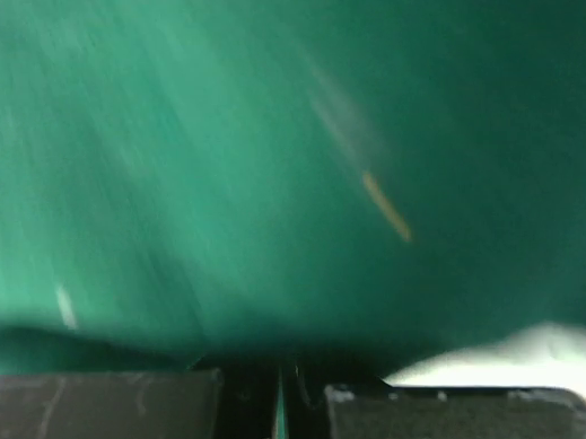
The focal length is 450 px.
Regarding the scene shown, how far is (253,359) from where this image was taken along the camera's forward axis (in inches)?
3.47

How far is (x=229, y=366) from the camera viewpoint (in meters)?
0.085

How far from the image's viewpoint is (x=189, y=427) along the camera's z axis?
1.22 inches

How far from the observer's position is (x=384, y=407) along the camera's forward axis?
1.24 inches

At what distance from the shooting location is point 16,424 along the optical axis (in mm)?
30

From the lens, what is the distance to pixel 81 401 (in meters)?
0.032

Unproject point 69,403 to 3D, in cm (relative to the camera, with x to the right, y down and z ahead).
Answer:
(-1.6, 1.4, 3.1)

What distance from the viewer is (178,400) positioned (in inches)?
1.25

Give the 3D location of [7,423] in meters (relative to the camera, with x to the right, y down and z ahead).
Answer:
(-0.021, 0.015, 0.030)

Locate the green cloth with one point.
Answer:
(254, 138)

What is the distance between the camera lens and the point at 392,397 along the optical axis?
0.032 meters
